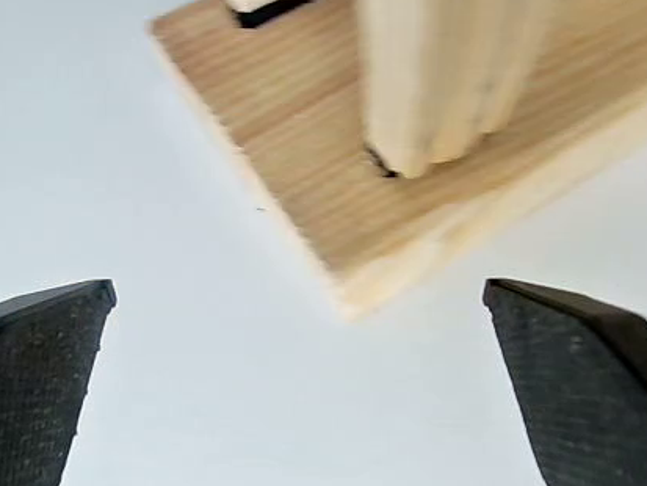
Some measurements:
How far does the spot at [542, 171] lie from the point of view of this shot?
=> 149 millimeters
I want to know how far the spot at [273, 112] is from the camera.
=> 164 millimeters
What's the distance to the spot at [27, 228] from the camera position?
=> 164 millimeters
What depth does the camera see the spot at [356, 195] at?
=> 147 millimeters
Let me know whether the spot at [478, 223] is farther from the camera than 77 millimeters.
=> Yes
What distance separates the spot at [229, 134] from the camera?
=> 160 millimeters
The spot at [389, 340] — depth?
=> 138 millimeters
